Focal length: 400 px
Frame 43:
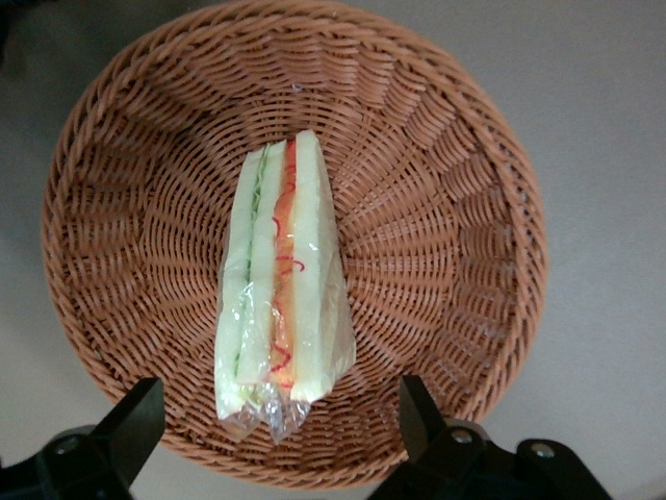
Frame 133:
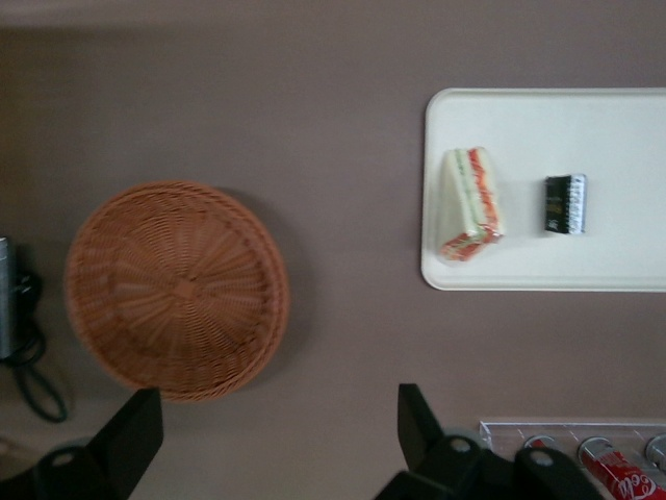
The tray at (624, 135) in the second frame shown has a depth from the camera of 0.530 metres.
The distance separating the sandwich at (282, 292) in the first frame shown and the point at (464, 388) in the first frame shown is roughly 0.137 metres.
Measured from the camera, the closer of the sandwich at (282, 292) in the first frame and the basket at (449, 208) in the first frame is the sandwich.
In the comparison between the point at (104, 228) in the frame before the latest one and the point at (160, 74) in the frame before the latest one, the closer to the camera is the point at (160, 74) in the frame before the latest one.
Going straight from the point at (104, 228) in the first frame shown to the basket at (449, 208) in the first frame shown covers 0.222 metres.
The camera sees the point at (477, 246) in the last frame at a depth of 0.508 metres.
